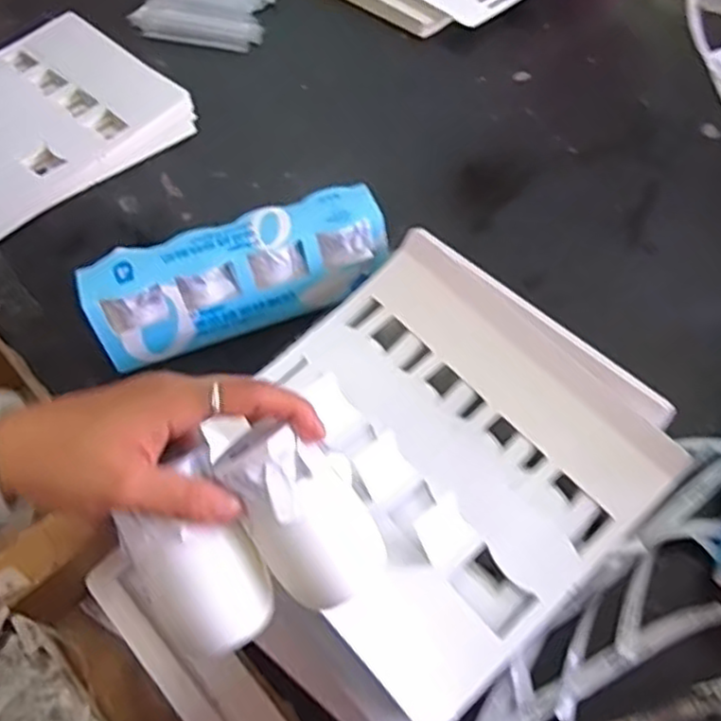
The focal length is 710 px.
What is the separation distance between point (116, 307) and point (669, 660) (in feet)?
1.688

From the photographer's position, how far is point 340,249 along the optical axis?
0.647 m

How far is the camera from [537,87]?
866 millimetres

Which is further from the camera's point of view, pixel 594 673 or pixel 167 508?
pixel 594 673

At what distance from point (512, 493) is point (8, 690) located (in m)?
0.937

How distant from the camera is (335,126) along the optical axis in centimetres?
81.9

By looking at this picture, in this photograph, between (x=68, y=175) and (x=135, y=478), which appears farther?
(x=68, y=175)

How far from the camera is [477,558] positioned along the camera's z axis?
520 mm

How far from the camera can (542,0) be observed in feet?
3.061

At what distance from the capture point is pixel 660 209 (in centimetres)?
73.7

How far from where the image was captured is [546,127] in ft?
2.725

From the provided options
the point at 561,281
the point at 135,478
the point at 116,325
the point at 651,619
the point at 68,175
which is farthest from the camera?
the point at 68,175

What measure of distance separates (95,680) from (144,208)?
471 millimetres

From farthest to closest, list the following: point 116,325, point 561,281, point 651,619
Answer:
point 561,281, point 116,325, point 651,619

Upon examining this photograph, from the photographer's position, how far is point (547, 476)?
21.37 inches

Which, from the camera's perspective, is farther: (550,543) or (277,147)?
(277,147)

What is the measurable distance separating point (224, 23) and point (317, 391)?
0.632m

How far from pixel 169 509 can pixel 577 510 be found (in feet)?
1.031

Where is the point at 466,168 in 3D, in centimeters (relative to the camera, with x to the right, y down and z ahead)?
(12.1, -21.8, 78.2)

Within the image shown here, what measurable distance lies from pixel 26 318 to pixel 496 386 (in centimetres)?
47.2

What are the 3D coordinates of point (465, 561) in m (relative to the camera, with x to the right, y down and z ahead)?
(0.075, 0.141, 0.512)

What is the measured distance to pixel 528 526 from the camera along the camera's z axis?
1.730 feet

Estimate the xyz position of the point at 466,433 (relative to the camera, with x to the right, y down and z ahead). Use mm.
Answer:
(86, 57, 567)
